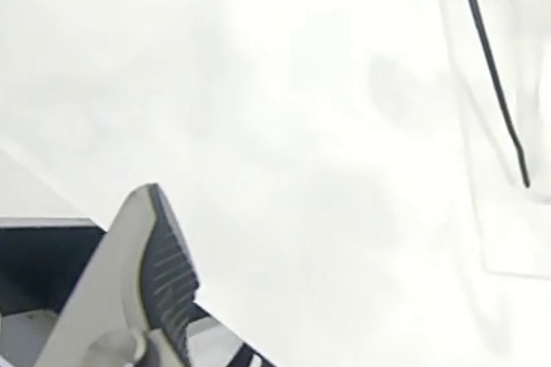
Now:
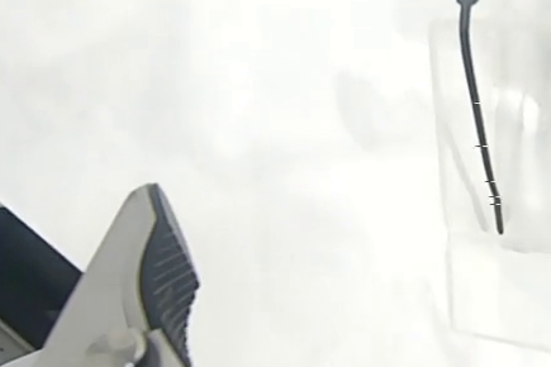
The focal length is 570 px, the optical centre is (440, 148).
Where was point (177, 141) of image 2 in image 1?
[224, 134]
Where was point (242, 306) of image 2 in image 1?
[292, 286]
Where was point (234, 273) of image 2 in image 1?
[283, 254]
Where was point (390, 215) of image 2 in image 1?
[422, 181]
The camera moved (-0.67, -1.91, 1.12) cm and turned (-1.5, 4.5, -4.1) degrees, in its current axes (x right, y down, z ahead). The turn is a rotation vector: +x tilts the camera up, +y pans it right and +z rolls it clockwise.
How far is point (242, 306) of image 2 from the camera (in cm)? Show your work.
Match in image 1: (292, 286)
Lens distortion: small
Without the rotation = (292, 286) rotated by (1.5, -4.5, 4.1) degrees = (235, 261)
Shift in y = 261 - 306 = -45 px
Pixels from centre = 261 - 148 = 113 px
Depth = (focal length * move down - pixels from centre * move ahead) / shift = (570 * (-1.91) - 113 * 1.12) / (-45) = (-1088.7 - 126.56) / (-45) = -1215.26 / (-45) = 27.0 cm
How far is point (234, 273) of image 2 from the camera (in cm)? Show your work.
Match in image 1: (283, 254)
Lens distortion: small
Without the rotation = (283, 254) rotated by (1.5, -4.5, 4.1) degrees = (228, 228)
Shift in y = 228 - 273 = -45 px
Pixels from centre = 228 - 148 = 80 px
Depth = (focal length * move down - pixels from centre * move ahead) / shift = (570 * (-1.91) - 80 * 1.12) / (-45) = (-1088.7 - 89.6) / (-45) = -1178.3 / (-45) = 26.2 cm
